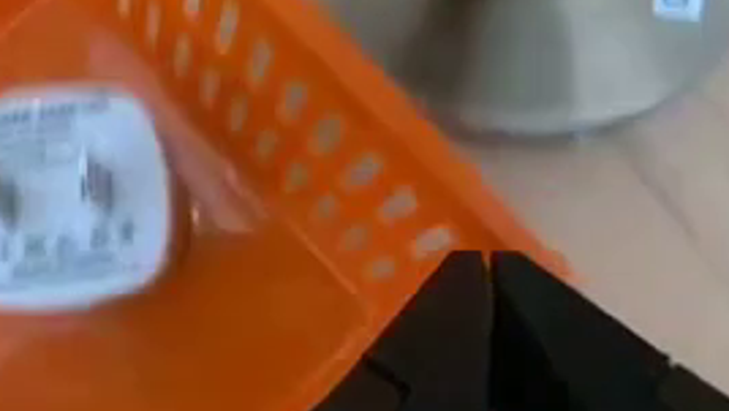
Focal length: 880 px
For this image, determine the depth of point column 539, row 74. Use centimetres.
15.5 cm.
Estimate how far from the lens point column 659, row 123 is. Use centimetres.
17.4 cm.
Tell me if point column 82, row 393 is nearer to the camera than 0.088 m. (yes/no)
No.
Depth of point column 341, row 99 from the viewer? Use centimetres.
11.2 cm.
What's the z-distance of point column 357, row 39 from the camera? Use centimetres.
15.4 cm.
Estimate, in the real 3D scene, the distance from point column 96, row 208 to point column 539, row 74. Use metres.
0.079 m.
